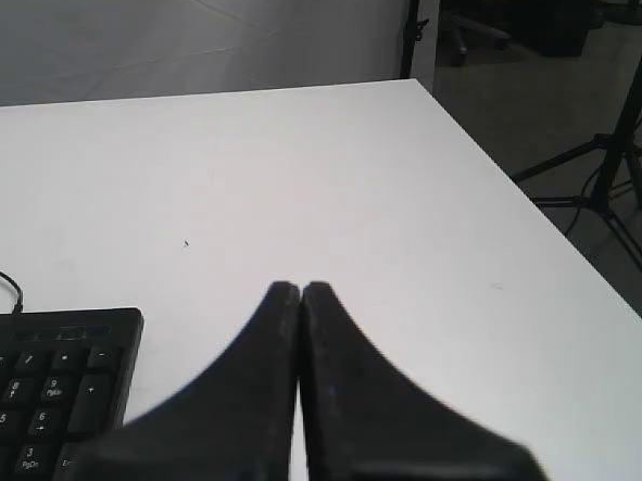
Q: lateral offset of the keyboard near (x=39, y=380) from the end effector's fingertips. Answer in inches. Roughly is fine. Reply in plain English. For the keyboard near (x=39, y=380): 5 inches left.
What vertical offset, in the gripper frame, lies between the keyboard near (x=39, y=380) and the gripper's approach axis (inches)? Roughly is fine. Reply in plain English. Nudge it 5 inches down.
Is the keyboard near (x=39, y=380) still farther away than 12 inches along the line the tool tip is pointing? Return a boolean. False
